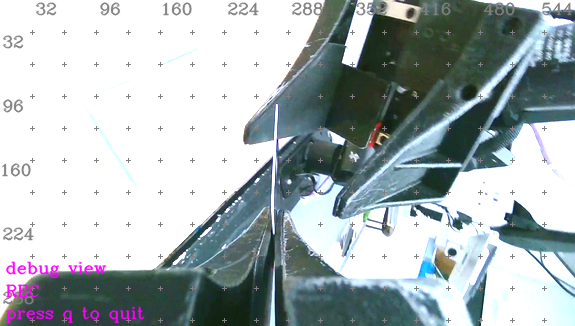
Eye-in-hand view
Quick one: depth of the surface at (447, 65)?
Measured from the camera, the surface at (447, 65) is 5.9 in away.
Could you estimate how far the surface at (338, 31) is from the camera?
The surface at (338, 31) has a depth from the camera of 7.1 in.
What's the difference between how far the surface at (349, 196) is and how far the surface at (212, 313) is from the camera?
The surface at (349, 196) sits deeper in the scene than the surface at (212, 313), by 3.7 in.
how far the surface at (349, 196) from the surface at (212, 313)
The segment joining the surface at (349, 196) and the surface at (212, 313) has a length of 4.0 in.
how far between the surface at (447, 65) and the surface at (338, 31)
The distance separating the surface at (447, 65) and the surface at (338, 31) is roughly 2.6 in.
